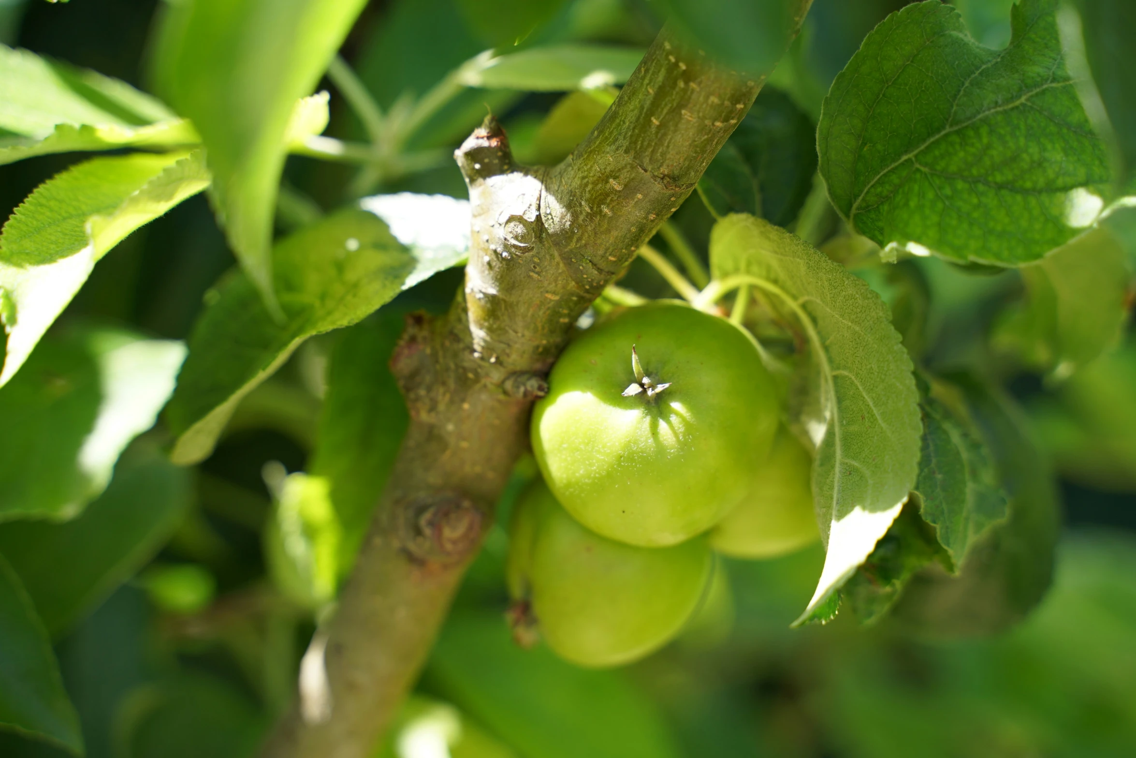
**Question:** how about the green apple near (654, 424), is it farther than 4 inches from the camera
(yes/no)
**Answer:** Yes

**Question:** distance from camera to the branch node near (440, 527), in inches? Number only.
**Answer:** 10.0

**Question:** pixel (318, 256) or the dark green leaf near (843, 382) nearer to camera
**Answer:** dark green leaf near (843, 382)

